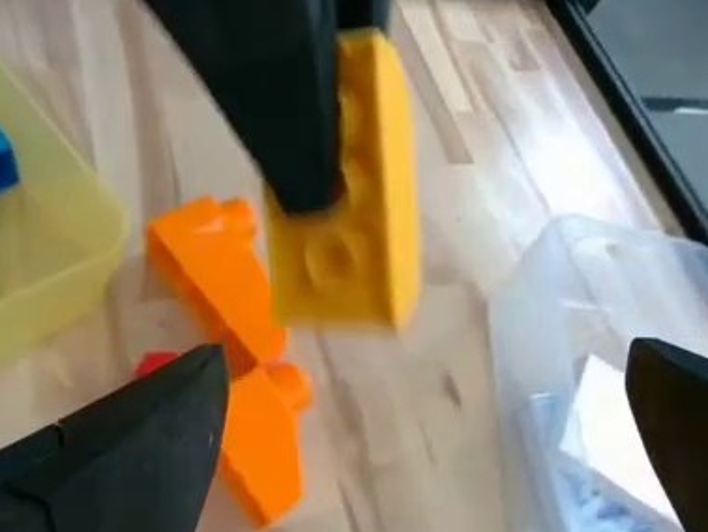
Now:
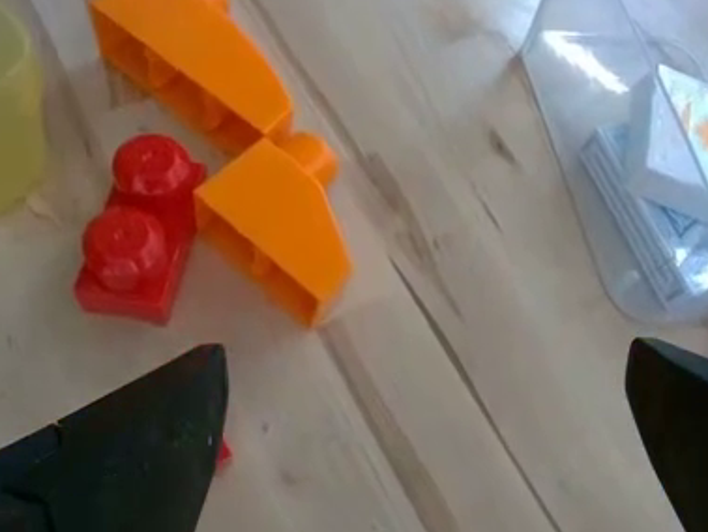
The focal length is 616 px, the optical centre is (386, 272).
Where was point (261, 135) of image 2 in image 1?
[256, 364]
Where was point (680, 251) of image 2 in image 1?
[576, 522]
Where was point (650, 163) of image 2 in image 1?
[563, 446]
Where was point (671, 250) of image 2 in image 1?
[568, 519]
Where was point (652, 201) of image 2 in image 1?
[563, 471]
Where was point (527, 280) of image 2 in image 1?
[446, 516]
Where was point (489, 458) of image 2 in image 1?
out of view
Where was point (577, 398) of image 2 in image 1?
out of view
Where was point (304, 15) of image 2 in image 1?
hidden
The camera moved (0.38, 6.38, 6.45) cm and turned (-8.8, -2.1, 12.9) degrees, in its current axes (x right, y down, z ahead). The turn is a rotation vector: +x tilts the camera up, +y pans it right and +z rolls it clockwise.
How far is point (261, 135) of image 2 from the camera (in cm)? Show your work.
Match in image 1: (256, 364)
Lens distortion: small
Without the rotation = (256, 364) rotated by (8.8, 2.1, -12.9) degrees = (294, 293)
Shift in y = 293 - 135 = 158 px
Pixels from centre = 293 - 272 = 21 px
Depth = (focal length × move down - pixels from centre × move ahead) / shift = (616 × 6.38 - 21 × 6.45) / 158 = (3930.08 - 135.45) / 158 = 3794.63 / 158 = 24.0 cm
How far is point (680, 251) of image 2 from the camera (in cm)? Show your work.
Match in image 1: (576, 522)
Lens distortion: small
Without the rotation = (576, 522) rotated by (8.8, 2.1, -12.9) degrees = (631, 372)
Shift in y = 372 - 251 = 121 px
Pixels from centre = 372 - 272 = 100 px
Depth = (focal length × move down - pixels from centre × move ahead) / shift = (616 × 6.38 - 100 × 6.45) / 121 = (3930.08 - 645) / 121 = 3285.08 / 121 = 27.1 cm
